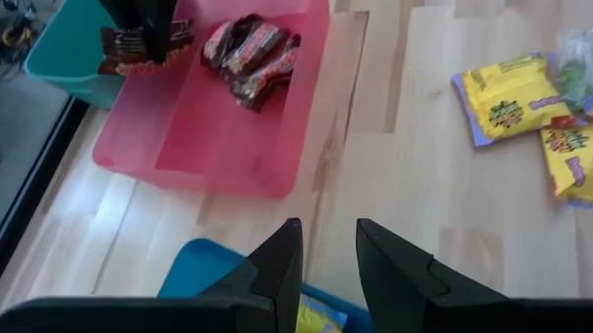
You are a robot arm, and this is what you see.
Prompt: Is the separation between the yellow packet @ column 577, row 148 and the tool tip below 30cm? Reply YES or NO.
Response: YES

